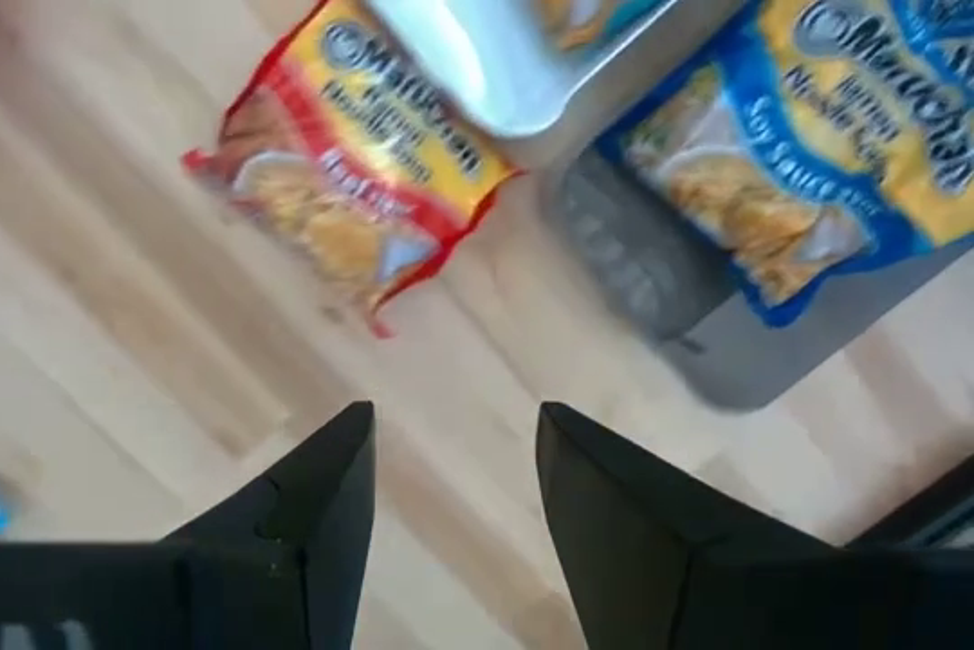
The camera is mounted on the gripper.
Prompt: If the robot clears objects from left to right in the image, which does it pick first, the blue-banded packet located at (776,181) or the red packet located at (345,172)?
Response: the red packet

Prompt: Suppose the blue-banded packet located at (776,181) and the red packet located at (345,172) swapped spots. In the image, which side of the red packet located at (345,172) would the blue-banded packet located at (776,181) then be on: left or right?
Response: left

